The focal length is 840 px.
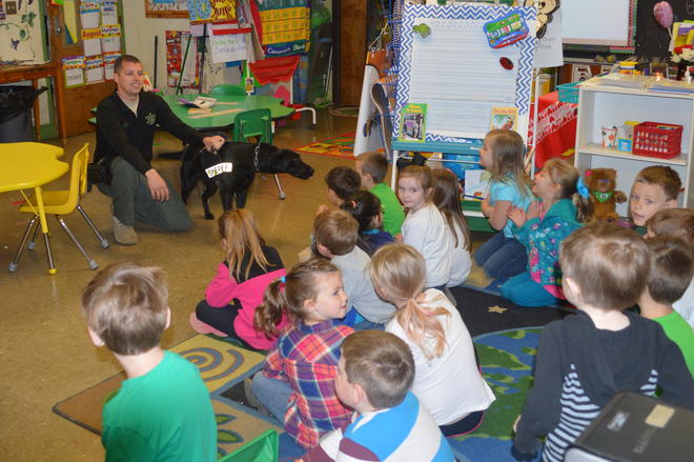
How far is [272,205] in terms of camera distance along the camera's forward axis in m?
6.55

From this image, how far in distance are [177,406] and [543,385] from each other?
975mm

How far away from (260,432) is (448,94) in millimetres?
3123

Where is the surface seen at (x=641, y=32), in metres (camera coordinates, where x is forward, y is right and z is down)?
(7.83, 2.73, -1.84)

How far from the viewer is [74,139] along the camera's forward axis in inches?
342

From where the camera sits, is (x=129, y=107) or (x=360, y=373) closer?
(x=360, y=373)

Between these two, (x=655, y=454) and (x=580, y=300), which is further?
(x=580, y=300)

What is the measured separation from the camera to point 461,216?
4.70 meters

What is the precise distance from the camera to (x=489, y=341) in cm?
428

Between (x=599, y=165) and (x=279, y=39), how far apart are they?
3914 millimetres

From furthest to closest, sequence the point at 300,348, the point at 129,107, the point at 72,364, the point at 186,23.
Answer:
1. the point at 186,23
2. the point at 129,107
3. the point at 72,364
4. the point at 300,348

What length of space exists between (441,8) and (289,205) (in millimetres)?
1915

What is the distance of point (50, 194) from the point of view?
17.7 feet

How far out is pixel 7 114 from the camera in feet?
25.3

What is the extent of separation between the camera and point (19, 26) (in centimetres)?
812

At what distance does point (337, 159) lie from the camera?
26.5 ft

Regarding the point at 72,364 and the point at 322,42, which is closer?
the point at 72,364

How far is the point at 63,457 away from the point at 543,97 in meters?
4.28

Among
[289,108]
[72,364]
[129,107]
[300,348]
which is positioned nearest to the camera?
[300,348]

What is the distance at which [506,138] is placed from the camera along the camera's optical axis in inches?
194

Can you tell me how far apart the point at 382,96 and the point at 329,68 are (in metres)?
4.61

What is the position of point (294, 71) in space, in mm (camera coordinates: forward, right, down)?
(9645, -606, -1857)

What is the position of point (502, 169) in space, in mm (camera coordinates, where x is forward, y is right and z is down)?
(4967, 912, -361)
